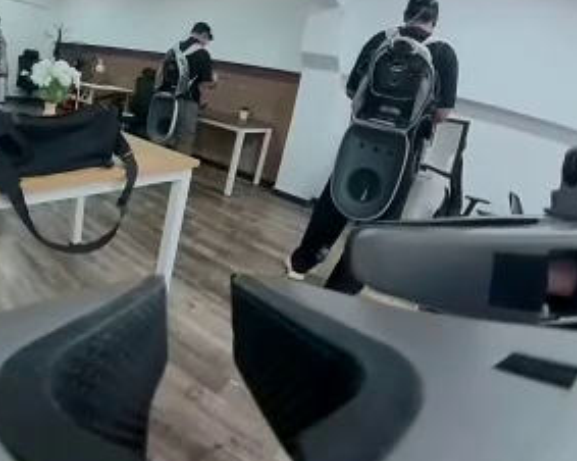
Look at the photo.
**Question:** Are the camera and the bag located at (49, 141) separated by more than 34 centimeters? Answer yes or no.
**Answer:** yes

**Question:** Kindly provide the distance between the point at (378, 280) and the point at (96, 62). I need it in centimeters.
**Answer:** 513.5 centimeters

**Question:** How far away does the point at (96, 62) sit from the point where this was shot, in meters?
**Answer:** 3.556 meters

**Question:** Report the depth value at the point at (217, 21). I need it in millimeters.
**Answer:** 3102 millimeters

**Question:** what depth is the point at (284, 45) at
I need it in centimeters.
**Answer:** 304.0 centimeters

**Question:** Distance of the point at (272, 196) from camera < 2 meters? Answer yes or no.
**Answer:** no

